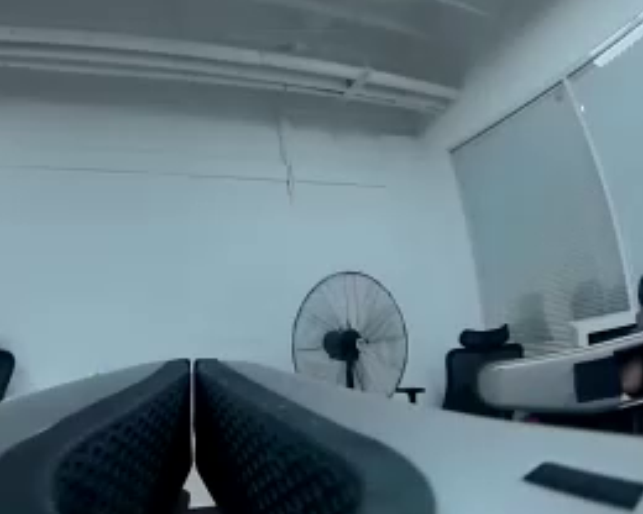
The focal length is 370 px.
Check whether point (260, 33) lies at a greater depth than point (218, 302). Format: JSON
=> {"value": true}
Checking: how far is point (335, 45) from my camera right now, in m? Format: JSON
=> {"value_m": 3.29}
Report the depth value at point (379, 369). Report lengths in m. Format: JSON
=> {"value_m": 2.38}
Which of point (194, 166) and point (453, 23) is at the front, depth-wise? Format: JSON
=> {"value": "point (194, 166)"}
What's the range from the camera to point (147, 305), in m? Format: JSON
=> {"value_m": 2.22}
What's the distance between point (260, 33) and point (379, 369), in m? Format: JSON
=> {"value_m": 2.84}
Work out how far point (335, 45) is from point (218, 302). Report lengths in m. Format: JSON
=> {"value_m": 2.59}
